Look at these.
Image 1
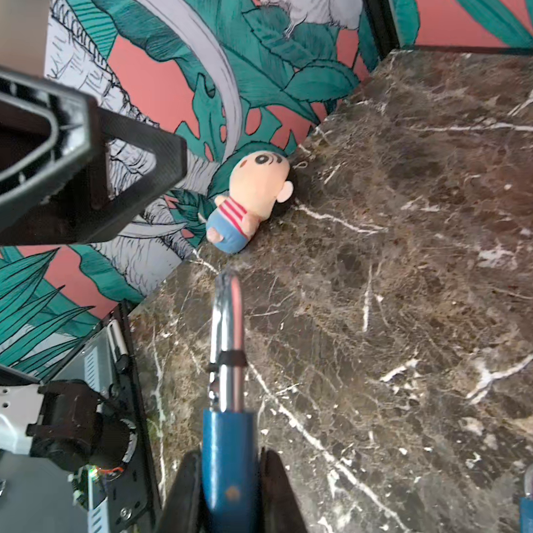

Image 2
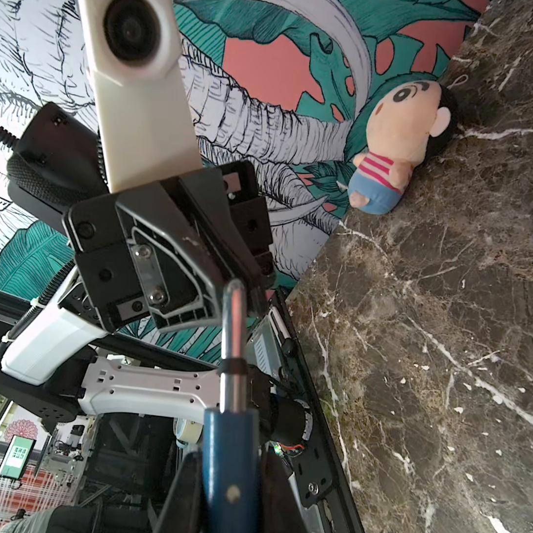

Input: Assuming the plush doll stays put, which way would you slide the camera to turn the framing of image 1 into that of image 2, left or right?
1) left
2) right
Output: 1
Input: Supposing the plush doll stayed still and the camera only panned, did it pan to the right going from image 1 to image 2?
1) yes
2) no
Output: 2
